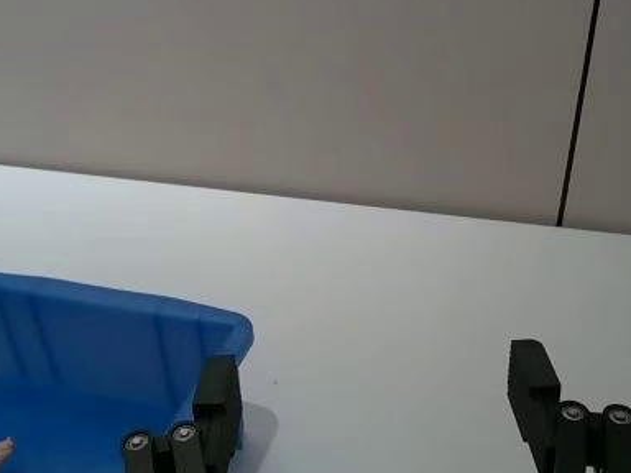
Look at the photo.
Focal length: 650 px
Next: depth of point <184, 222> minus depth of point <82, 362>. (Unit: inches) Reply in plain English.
Around 7.0in, I think.
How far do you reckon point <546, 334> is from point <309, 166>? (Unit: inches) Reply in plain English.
I get 9.9in.
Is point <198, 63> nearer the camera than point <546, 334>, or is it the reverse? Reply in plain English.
Should be point <546, 334>.
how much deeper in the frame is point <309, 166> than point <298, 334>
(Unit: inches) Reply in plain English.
Just about 5.5in.
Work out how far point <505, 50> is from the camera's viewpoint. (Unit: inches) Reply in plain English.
Depth: 18.3in.
